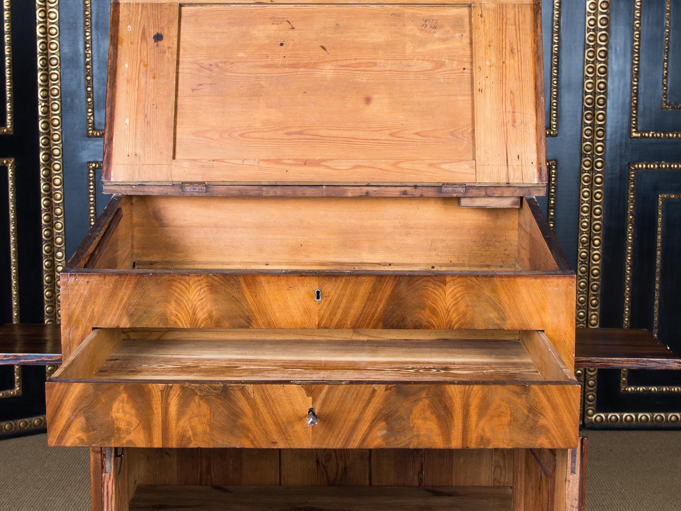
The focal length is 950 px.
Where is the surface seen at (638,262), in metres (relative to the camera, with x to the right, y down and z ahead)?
(1.19, 0.03, 3.77)

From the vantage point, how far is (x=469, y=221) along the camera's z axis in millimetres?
2475

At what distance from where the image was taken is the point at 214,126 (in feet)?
7.92

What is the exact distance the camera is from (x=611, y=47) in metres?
3.67

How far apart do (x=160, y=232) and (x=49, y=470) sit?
1.36 metres

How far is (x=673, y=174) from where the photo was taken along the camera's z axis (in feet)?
12.2

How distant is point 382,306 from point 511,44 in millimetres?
914

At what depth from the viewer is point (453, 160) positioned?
2384 millimetres

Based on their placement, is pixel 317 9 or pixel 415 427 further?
pixel 317 9

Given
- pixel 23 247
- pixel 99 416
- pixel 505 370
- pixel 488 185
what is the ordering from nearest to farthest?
pixel 99 416 → pixel 505 370 → pixel 488 185 → pixel 23 247

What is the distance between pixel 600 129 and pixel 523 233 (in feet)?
4.94

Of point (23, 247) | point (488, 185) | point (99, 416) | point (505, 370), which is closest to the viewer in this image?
point (99, 416)

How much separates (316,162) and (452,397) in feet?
2.95

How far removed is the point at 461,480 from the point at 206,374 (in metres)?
0.81

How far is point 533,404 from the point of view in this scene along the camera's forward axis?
1.67 m

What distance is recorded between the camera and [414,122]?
95.6 inches

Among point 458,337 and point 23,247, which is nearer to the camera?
point 458,337

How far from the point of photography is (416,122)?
7.97ft

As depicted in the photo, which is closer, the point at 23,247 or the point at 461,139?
the point at 461,139

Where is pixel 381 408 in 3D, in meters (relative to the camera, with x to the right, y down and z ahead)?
(0.07, 0.27, 1.68)

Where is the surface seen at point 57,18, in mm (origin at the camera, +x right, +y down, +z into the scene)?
(-1080, -902, 3608)

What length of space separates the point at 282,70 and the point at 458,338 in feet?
2.77

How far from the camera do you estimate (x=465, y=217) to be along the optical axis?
248 centimetres
